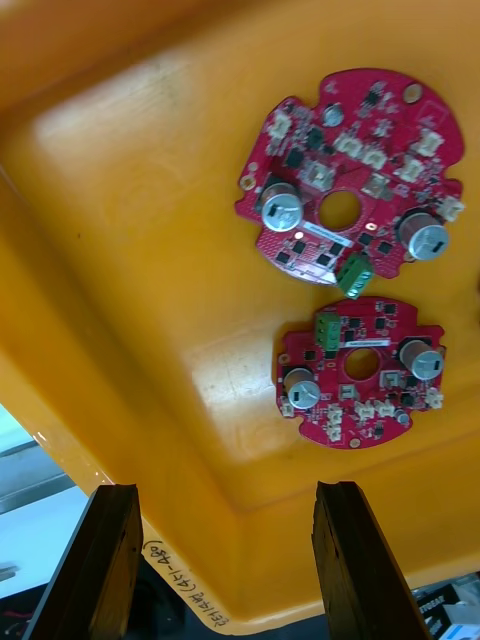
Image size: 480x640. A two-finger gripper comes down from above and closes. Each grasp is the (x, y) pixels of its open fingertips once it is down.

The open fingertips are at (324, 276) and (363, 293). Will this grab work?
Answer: Yes

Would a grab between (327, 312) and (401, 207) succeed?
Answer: No

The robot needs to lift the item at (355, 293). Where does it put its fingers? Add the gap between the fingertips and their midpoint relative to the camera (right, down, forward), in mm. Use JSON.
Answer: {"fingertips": [[324, 257], [379, 287]], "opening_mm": 32, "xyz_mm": [57, -18, 184]}

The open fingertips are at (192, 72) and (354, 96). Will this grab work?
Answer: No

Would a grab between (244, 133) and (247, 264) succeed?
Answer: No

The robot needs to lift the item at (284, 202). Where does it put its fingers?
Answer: [[235, 216], [323, 186]]

